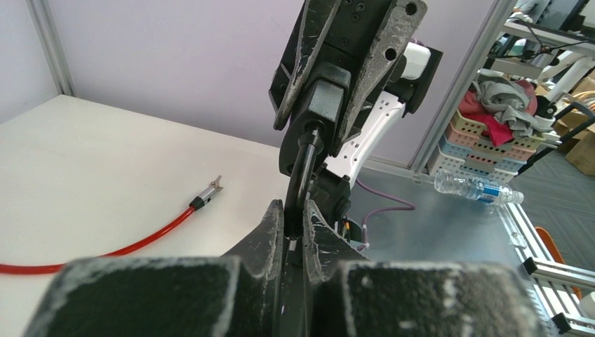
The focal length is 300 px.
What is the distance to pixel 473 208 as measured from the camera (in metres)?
0.767

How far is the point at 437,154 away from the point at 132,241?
2.375 feet

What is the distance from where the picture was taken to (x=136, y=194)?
1.982 ft

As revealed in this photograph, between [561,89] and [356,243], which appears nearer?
[356,243]

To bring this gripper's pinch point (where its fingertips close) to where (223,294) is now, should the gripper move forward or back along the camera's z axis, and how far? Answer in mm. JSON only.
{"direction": "back", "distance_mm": 112}

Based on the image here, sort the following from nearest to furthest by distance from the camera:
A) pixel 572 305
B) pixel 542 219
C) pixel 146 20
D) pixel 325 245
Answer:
pixel 325 245 < pixel 572 305 < pixel 146 20 < pixel 542 219

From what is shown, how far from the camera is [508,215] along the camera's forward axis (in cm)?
76.4

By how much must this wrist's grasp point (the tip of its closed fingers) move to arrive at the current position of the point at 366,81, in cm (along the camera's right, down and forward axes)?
(4.4, -7.2, 3.7)

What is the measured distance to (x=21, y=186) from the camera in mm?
569

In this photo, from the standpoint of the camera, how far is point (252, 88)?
31.17 inches

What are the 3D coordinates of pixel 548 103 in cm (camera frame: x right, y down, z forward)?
(65.0, -17.2, 78.1)

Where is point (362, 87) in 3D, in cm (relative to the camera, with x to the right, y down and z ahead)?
(3.8, -5.0, 18.4)

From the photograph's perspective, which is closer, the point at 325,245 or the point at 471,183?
the point at 325,245

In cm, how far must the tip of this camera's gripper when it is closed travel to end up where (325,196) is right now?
36.2

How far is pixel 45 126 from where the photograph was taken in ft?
2.348

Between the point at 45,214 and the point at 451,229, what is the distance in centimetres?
82.1

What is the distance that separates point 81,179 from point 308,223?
2.202 ft

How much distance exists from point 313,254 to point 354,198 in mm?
651

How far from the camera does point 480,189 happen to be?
755 mm

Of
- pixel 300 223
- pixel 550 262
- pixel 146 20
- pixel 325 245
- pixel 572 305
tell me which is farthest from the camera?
pixel 146 20

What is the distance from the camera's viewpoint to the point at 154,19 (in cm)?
71.8

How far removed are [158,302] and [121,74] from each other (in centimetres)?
95.6

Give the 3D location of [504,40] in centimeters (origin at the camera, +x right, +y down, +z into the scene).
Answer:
(52.0, -32.8, 76.0)

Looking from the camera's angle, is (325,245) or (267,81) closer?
(325,245)

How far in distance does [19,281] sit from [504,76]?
1050 mm

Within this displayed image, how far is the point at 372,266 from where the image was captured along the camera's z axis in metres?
0.034

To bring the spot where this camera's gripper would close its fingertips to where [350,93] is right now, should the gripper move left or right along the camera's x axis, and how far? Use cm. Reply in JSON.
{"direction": "right", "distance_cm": 3.4}
